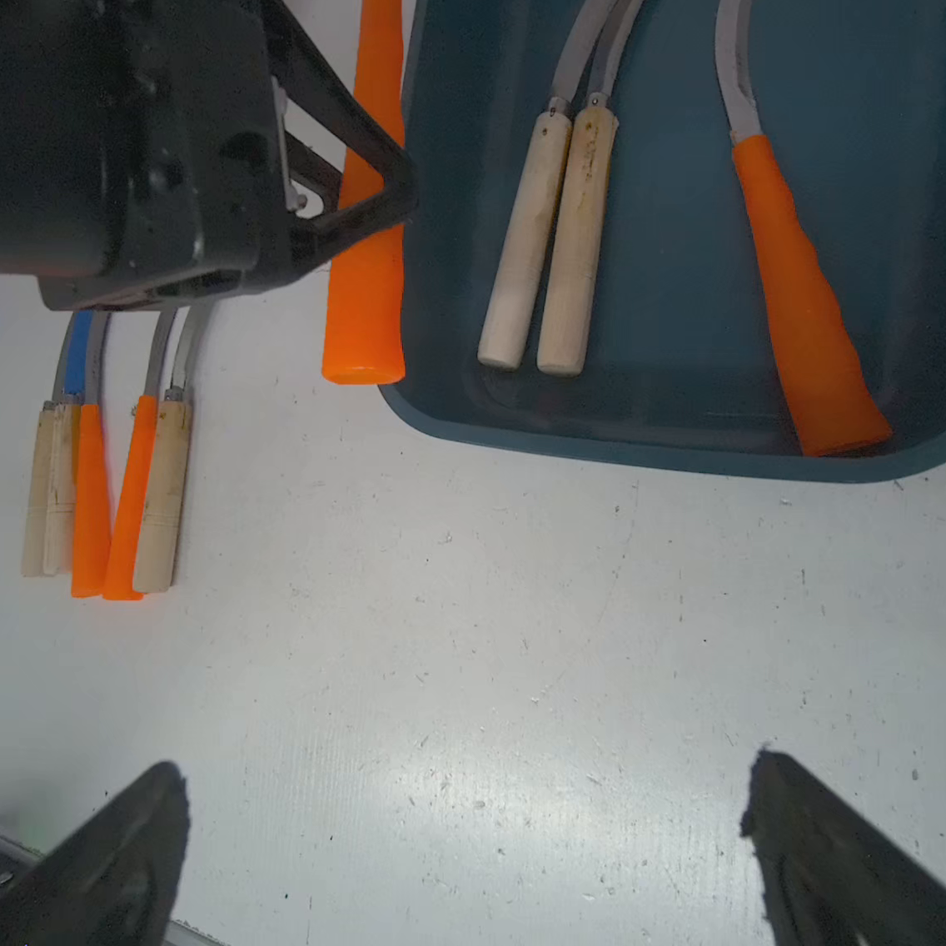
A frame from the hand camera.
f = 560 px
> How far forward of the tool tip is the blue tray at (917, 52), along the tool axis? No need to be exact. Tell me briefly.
About 23 cm, forward only.
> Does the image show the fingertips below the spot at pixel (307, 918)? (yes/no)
No.
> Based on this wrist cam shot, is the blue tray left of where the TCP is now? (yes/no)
No
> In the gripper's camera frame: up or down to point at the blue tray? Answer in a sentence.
Head up to aim at the blue tray.
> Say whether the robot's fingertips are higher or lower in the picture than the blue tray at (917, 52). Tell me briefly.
In the picture, the robot's fingertips appear lower than the blue tray at (917, 52).
